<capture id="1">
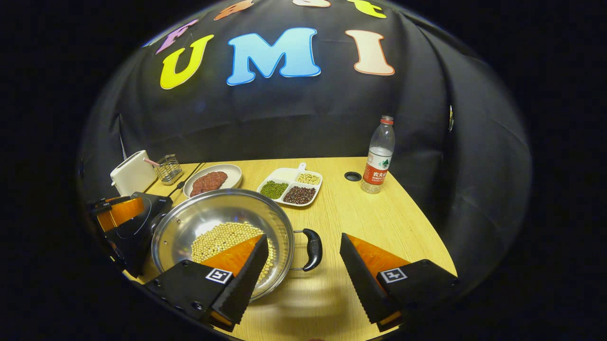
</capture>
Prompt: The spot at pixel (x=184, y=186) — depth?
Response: around 37.7 centimeters

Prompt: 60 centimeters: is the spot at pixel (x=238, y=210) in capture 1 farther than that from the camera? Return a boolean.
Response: false

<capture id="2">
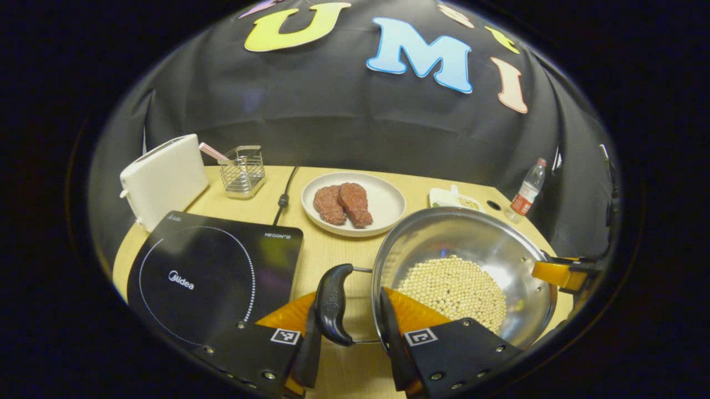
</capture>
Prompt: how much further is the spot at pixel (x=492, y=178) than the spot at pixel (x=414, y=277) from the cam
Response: around 38.8 centimeters

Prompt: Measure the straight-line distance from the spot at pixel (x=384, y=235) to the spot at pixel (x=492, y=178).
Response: around 64.0 centimeters

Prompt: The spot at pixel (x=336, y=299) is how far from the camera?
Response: around 10.7 centimeters

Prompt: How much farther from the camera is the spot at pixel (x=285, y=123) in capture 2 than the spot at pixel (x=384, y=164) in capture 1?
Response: 10.6 centimeters

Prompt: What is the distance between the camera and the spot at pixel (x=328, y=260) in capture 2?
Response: around 25.5 centimeters

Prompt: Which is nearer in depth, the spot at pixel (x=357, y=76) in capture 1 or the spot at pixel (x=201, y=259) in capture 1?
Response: the spot at pixel (x=201, y=259) in capture 1

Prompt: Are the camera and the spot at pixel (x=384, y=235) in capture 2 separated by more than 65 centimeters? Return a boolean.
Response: false

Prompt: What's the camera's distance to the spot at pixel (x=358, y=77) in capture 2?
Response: around 38.5 centimeters

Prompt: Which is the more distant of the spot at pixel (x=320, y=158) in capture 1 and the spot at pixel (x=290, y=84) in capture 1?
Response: the spot at pixel (x=320, y=158) in capture 1

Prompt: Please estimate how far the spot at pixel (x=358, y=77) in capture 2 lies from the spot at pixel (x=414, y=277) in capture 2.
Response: around 55.4 centimeters

